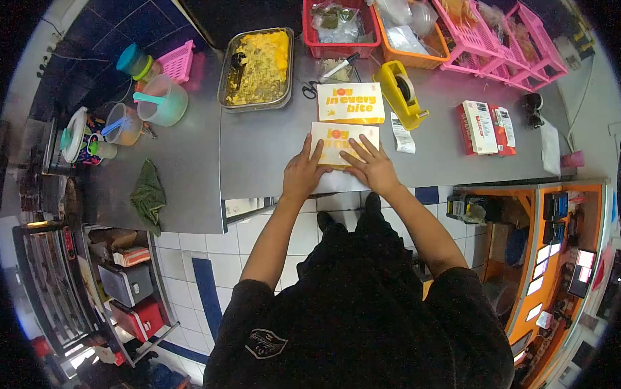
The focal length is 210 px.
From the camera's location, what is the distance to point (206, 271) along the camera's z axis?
4.912 ft

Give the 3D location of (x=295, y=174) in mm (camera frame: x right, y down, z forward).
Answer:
(-34, -46, 496)

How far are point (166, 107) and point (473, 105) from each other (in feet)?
3.198

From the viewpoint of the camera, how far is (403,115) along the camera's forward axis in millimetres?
516

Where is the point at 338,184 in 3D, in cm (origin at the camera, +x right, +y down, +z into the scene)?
(11.8, -4.4, 88.3)

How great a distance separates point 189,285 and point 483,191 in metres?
2.380

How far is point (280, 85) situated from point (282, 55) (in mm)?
91

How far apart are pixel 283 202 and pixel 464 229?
1558 millimetres

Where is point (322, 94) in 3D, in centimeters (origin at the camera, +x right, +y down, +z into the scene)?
(3.0, -26.0, 50.0)

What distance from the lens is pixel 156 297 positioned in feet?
4.736

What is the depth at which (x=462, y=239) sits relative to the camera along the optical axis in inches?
53.28

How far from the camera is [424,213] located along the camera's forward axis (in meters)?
0.408

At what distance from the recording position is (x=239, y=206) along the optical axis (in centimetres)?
106.3

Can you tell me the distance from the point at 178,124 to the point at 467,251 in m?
2.030

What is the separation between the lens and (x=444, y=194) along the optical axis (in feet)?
4.414

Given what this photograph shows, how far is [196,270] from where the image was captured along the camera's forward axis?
59.14 inches

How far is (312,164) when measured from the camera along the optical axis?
1.635 feet
